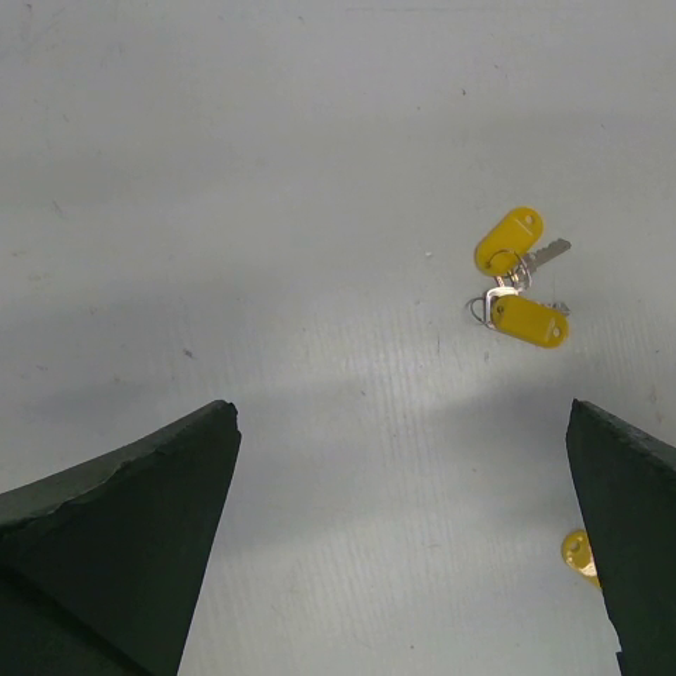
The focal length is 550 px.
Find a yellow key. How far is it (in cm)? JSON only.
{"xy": [517, 233], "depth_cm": 31.5}
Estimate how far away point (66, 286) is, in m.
0.26
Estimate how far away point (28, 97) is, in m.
0.26
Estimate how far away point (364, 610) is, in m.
0.29
